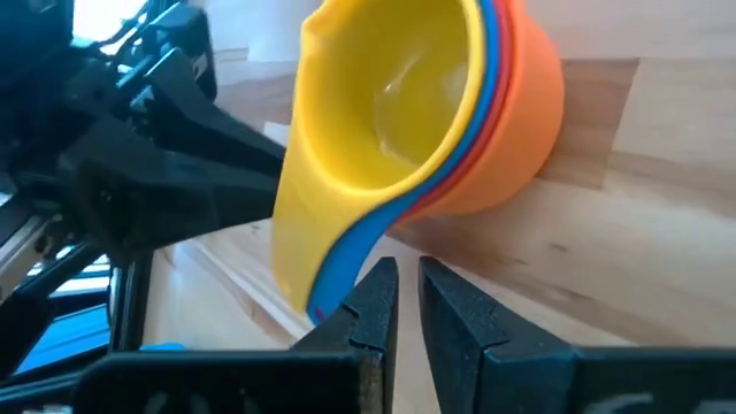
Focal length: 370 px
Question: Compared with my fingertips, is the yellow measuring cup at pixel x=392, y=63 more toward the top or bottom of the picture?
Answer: Top

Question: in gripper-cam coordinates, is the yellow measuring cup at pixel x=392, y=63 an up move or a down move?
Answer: Up

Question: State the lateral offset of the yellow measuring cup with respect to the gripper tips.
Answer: Left: 0.004m

